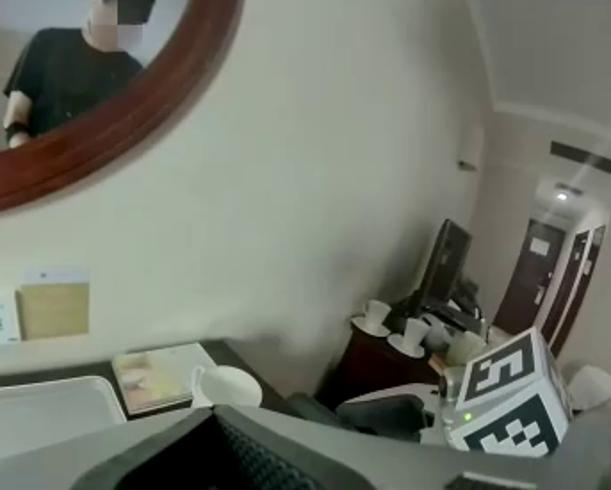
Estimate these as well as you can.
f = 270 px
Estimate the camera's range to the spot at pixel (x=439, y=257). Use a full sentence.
The distance between the lens and the spot at pixel (x=439, y=257) is 114.0 cm.
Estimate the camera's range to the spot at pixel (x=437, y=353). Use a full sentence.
The distance between the lens and the spot at pixel (x=437, y=353) is 95.6 cm.
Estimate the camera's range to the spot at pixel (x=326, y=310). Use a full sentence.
The distance between the lens and the spot at pixel (x=326, y=310) is 92.4 cm.
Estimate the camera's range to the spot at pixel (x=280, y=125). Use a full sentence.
The distance between the lens and the spot at pixel (x=280, y=125) is 53.0 cm.
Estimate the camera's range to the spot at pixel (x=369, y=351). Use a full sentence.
The distance between the lens and the spot at pixel (x=369, y=351) is 103.5 cm.
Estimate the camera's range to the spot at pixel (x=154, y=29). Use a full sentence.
The distance between the lens and the spot at pixel (x=154, y=29) is 28.4 cm.
